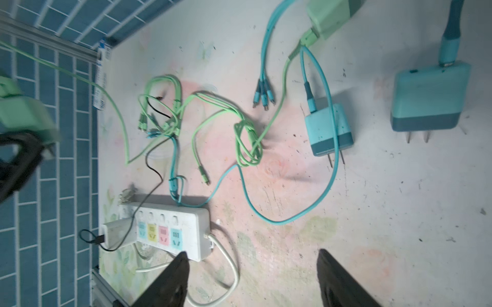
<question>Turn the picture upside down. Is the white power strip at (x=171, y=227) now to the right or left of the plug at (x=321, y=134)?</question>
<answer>Right</answer>
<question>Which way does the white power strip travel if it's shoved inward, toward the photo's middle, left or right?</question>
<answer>Right</answer>
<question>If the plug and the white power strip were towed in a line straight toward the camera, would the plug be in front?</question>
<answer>Yes</answer>
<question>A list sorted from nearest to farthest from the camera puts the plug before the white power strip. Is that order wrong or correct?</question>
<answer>Correct</answer>
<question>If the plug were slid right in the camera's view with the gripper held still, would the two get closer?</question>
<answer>No</answer>
